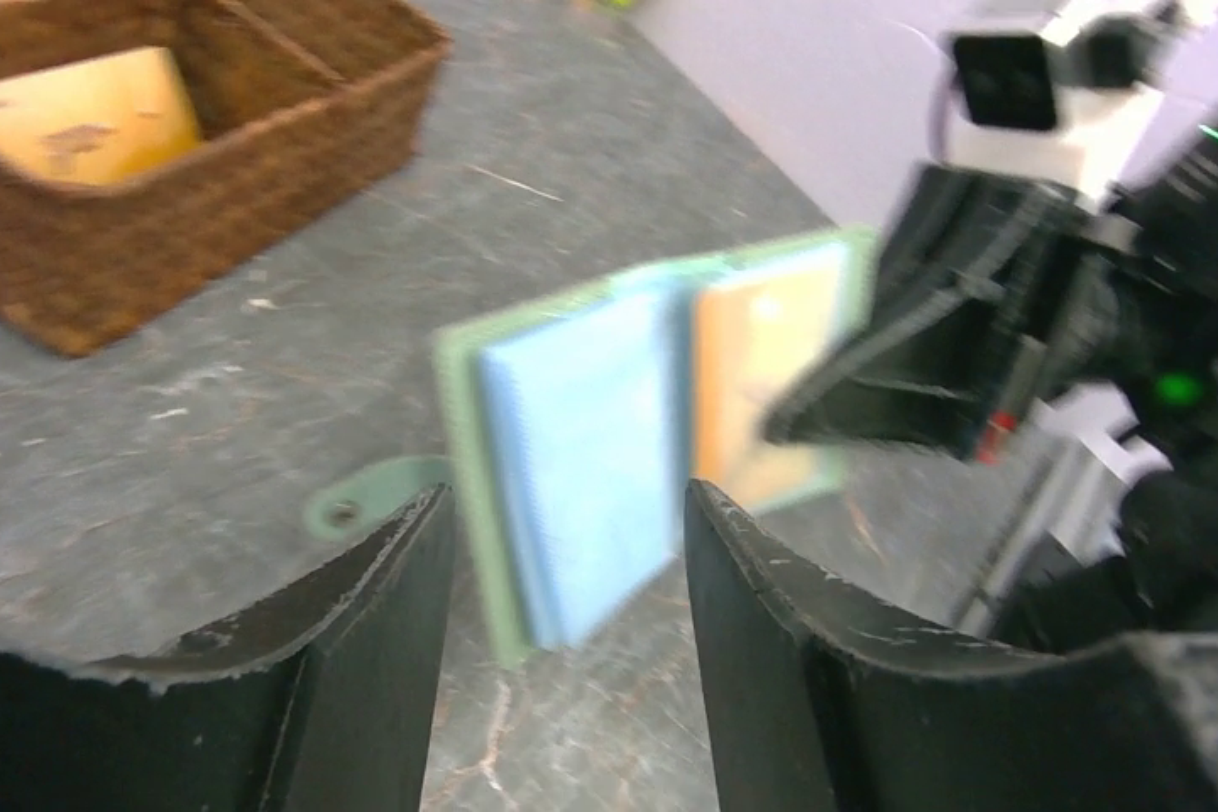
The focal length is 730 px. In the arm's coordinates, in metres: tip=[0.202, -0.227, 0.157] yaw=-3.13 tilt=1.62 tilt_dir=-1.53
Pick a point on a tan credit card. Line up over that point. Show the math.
Tan credit card: at (85, 122)
Going straight down, the gripper lands at: (379, 733)
Error right in the image ~ -0.177 m
Error up in the image ~ 0.212 m
Image right, in the arm's axes = (cos(yaw), sin(yaw)) = (cos(-3.13), sin(-3.13)) = (-1.000, -0.012)
Image up, in the arm's axes = (-sin(yaw), cos(yaw)) = (0.012, -1.000)
Move = error right * image right + error up * image up = -0.177 * (-1.000, -0.012) + 0.212 * (0.012, -1.000) = (0.180, -0.210) m
New position = tip + move = (0.202, -0.227) + (0.180, -0.210) = (0.382, -0.437) m
Length of the move = sqrt(0.180**2 + (-0.210)**2) = 0.277 m
Lined up already (within 0.02 m)? 0.277 >= 0.02, so no
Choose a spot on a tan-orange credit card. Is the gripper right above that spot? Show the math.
Tan-orange credit card: at (763, 317)
Going straight down, the gripper lands at: (379, 733)
Error right in the image ~ 0.066 m
Error up in the image ~ 0.087 m
Image right, in the arm's axes = (cos(yaw), sin(yaw)) = (cos(-3.13), sin(-3.13)) = (-1.000, -0.012)
Image up, in the arm's axes = (-sin(yaw), cos(yaw)) = (0.012, -1.000)
Move = error right * image right + error up * image up = 0.066 * (-1.000, -0.012) + 0.087 * (0.012, -1.000) = (-0.065, -0.088) m
New position = tip + move = (0.202, -0.227) + (-0.065, -0.088) = (0.137, -0.315) m
Length of the move = sqrt((-0.065)**2 + (-0.088)**2) = 0.109 m
Lined up (within 0.02 m)? 0.109 >= 0.02, so no
